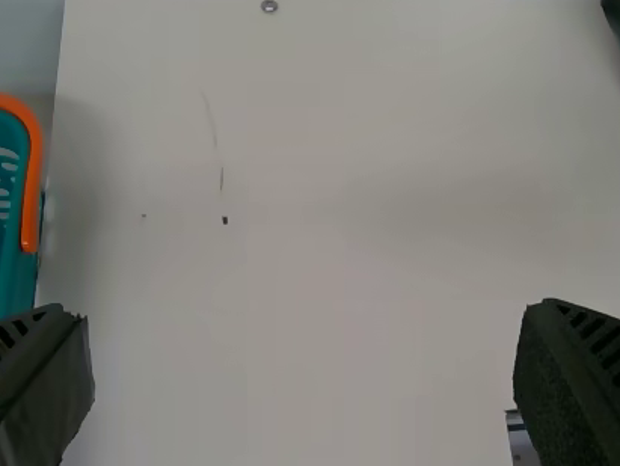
1. Along the viewing direction, how far away is the surface at 21,109? Reply in plain English.
Close to 15.9 inches.
2. Along the viewing direction, how far away is the surface at 457,59? Reply in plain English.
Close to 20.2 inches.
3. Along the viewing direction, how far away is the surface at 477,50? Reply in plain English.
Close to 20.5 inches.
4. Along the viewing direction, how far away is the surface at 528,56? Reply in plain English.
Close to 20.5 inches.
5. Along the viewing direction, how far away is the surface at 528,462? Reply in plain English.
Close to 14.8 inches.
6. Along the viewing direction, how far away is the surface at 409,418? Reply in plain English.
Close to 15.1 inches.
7. Find the depth of the surface at 341,266. Reply in plain English.
About 16.8 inches from the camera.
